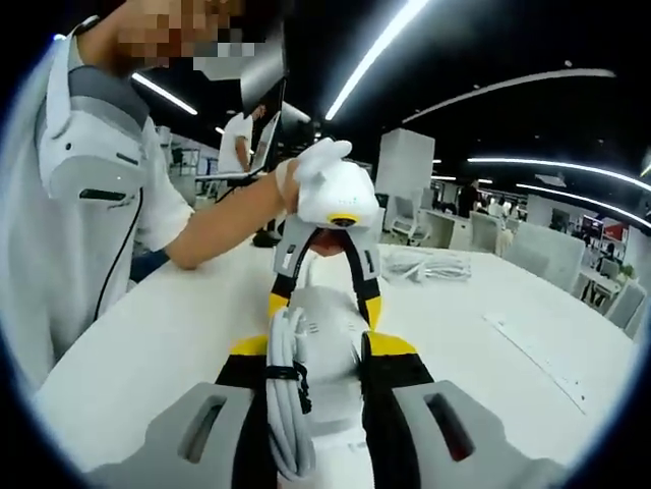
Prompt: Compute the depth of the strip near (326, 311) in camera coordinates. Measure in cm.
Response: 22.8 centimetres

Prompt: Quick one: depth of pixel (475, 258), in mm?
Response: 670 millimetres

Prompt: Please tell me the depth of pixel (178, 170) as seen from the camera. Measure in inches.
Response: 158.6 inches

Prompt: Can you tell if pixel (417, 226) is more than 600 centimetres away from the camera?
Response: no

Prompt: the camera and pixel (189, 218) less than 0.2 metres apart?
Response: no

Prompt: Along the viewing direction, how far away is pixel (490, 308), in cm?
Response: 30.9 centimetres

